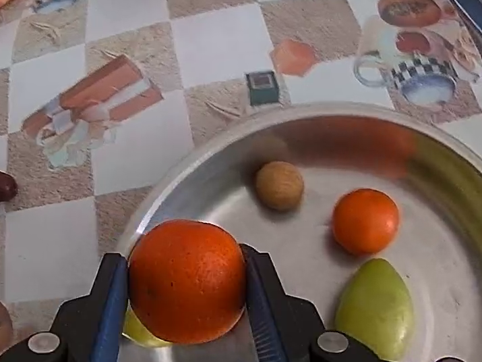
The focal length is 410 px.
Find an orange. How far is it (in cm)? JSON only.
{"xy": [185, 269], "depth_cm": 11.2}
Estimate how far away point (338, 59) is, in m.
0.260
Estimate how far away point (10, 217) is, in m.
0.259
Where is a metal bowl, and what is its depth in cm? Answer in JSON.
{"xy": [466, 256], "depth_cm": 19.0}
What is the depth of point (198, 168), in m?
0.216
